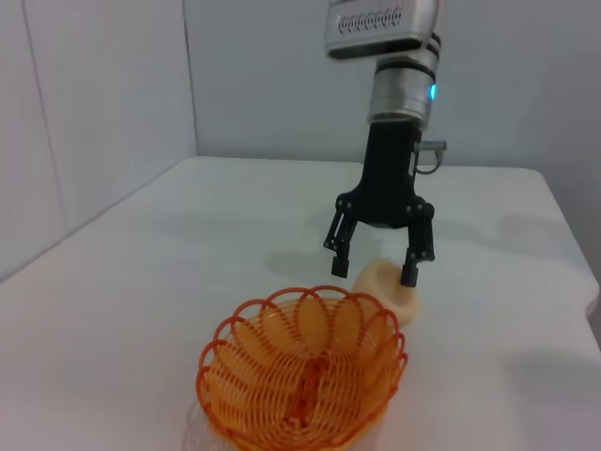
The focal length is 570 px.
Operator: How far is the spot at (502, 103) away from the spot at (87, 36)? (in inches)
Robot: It comes to 23.8 in.
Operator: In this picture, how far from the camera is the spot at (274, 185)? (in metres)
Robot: Around 0.864 m.
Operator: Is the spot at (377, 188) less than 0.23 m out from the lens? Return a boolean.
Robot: false
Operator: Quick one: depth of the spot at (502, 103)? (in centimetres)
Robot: It's 89.2 cm away.
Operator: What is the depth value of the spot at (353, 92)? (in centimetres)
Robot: Roughly 91.8 cm.
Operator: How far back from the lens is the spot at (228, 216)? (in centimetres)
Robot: I'd say 74.8 cm.
